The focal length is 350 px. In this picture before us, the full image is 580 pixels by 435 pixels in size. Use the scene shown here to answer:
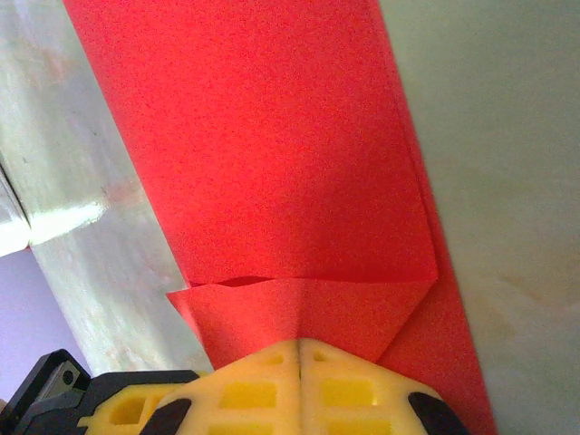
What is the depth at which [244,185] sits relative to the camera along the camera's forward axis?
87mm

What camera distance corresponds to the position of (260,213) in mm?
86

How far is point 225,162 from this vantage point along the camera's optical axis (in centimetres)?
8.9

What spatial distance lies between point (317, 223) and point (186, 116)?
0.048 m

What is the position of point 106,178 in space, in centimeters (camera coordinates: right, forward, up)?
(-8.4, 15.9, 1.8)

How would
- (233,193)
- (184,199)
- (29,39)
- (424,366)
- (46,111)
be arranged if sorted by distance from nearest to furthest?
1. (424,366)
2. (233,193)
3. (184,199)
4. (29,39)
5. (46,111)

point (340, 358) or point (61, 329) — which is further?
point (61, 329)

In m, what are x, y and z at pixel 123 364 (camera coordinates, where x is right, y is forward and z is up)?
(-0.152, 0.316, -0.132)

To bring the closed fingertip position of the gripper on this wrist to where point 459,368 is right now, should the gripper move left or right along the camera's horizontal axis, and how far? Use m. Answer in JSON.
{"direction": "right", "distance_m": 0.028}

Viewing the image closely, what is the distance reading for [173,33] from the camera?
0.085 meters

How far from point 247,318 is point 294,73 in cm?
7.4

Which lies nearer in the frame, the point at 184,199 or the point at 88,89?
the point at 184,199

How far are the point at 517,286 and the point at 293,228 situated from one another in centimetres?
4.4

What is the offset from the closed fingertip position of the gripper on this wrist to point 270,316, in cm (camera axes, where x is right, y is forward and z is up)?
(-0.8, 0.6, 0.9)

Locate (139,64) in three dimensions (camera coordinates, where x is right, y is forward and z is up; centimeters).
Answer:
(-4.4, 10.1, 4.4)

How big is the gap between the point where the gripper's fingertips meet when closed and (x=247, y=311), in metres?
0.022

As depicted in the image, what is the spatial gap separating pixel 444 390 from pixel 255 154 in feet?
0.201

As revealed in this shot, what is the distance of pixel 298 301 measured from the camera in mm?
87

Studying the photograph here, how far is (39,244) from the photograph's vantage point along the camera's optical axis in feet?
1.411

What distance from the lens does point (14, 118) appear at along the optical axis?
25.5 cm

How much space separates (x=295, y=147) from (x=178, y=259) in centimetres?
8.3

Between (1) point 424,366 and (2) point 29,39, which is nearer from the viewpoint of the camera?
(1) point 424,366

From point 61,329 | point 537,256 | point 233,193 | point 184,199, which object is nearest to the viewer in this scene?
point 537,256

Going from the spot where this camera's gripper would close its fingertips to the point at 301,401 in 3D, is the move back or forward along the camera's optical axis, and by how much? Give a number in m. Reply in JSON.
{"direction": "back", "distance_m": 0.031}

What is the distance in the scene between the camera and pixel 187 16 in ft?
0.259

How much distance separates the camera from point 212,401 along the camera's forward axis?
63 millimetres

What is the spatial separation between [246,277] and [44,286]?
25.66 inches
